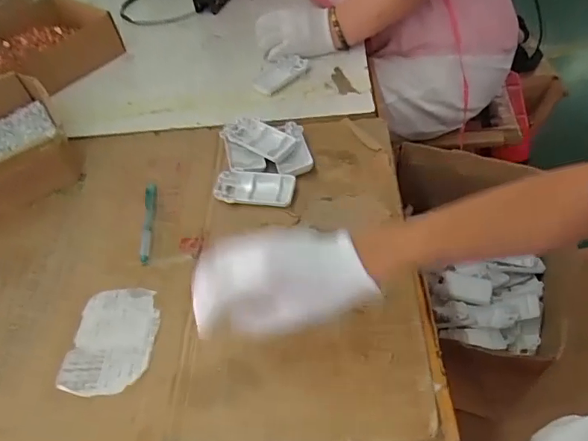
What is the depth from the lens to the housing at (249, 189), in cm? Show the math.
Edges: (214, 186), (295, 191)
True size across the line of sight ≈ 10.2 cm
Apparent size = √((295 - 214)² + (191 - 186)²) = 81 px
Focal length ≈ 480 px
Distance = focal length × true size / apparent size = 480 × 10.2 / 81 = 60.4 cm
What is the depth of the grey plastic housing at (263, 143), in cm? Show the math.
Edges: (229, 124), (289, 153)
True size across the line of sight ≈ 9.1 cm
Apparent size = √((289 - 229)² + (153 - 124)²) = 67 px
Distance = focal length × true size / apparent size = 480 × 9.1 / 67 = 65.2 cm
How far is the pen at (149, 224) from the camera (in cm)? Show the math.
Edges: (152, 184), (145, 265)
True size across the line of sight ≈ 9.7 cm
Apparent size = √((152 - 145)² + (265 - 184)²) = 81 px
Distance = focal length × true size / apparent size = 480 × 9.7 / 81 = 57.5 cm
